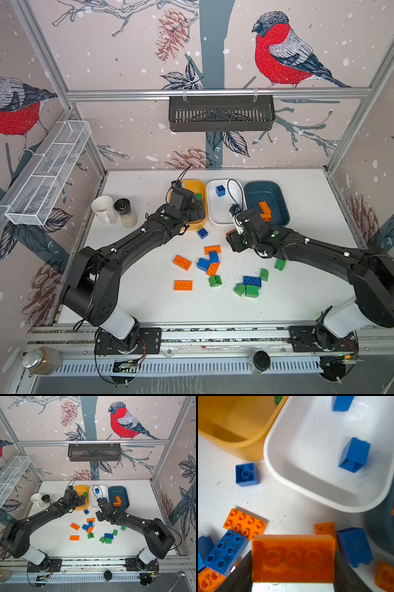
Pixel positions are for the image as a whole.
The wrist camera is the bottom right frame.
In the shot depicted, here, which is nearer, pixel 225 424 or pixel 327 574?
pixel 327 574

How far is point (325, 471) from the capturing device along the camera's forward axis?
0.662 ft

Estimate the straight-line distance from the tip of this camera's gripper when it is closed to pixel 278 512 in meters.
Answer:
0.100

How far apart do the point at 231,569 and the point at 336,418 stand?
0.308 metres

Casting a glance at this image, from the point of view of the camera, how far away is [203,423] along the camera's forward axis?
20.8 centimetres

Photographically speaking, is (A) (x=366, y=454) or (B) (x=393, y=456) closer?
(B) (x=393, y=456)

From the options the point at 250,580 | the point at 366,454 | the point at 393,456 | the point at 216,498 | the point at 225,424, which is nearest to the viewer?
the point at 250,580

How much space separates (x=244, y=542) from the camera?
163 millimetres

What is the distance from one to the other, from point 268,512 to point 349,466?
0.159 m

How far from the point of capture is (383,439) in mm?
176

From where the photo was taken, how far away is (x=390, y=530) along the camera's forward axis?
0.119 metres

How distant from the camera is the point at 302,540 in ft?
0.280

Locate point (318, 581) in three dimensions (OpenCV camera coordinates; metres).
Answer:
(0.017, 0.063, 0.085)

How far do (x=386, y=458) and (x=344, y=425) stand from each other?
0.115 m

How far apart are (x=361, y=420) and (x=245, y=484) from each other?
255 millimetres

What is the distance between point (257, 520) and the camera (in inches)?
6.98

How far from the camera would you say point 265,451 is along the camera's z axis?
0.459 ft

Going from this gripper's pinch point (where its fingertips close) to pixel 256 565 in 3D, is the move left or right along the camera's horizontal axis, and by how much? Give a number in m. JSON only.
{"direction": "left", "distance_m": 0.027}

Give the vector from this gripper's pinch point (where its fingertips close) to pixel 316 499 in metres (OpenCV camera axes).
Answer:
(0.027, -0.044, 0.032)

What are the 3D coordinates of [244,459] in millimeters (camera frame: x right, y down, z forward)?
(-96, -60, 200)

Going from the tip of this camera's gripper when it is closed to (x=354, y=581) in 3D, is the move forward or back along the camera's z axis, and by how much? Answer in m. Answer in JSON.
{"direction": "back", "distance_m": 0.032}

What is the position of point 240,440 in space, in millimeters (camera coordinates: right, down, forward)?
(-111, -101, 217)

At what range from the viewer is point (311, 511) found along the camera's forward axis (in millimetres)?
190

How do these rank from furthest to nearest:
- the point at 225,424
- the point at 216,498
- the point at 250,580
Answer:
the point at 225,424, the point at 216,498, the point at 250,580

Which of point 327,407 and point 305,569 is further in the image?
point 327,407

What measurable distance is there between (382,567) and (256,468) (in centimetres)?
24.1

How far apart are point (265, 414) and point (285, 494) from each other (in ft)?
0.554
